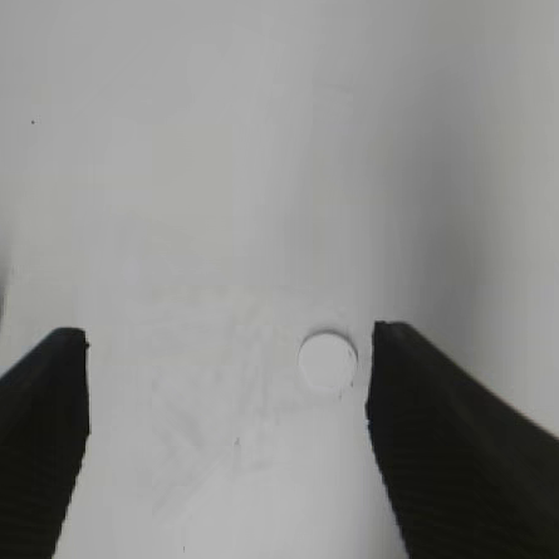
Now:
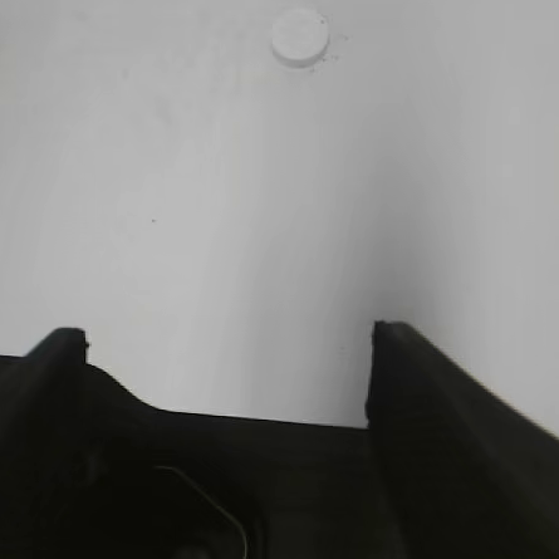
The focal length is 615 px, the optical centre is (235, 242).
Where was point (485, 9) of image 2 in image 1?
[528, 342]
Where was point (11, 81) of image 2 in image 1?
hidden
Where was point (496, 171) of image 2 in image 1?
hidden
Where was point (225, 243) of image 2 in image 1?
out of view
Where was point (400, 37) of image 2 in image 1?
hidden
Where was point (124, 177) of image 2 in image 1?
[152, 498]
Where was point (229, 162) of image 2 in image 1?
[253, 492]
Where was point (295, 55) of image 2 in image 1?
[322, 386]
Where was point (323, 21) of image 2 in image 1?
[352, 348]
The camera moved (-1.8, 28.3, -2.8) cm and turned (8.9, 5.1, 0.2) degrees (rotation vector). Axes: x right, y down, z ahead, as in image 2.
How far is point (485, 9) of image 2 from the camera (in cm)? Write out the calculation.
In image 1: (528, 342)
Lens distortion: small
Corrected for the turn = (528, 342) rotated by (-8.9, -5.1, -0.2) degrees = (473, 437)
Shift in y = 437 - 9 = 428 px
Pixels from centre = 437 - 242 = 195 px
Depth = (focal length * move down - pixels from centre * move ahead) / shift = (615 * 28.3 - 195 * (-2.8)) / 428 = (17404.5 - (-546)) / 428 = 17950.5 / 428 = 41.9 cm
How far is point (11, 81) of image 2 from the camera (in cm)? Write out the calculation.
In image 1: hidden, so can't triangulate
Depth: about 43.8 cm
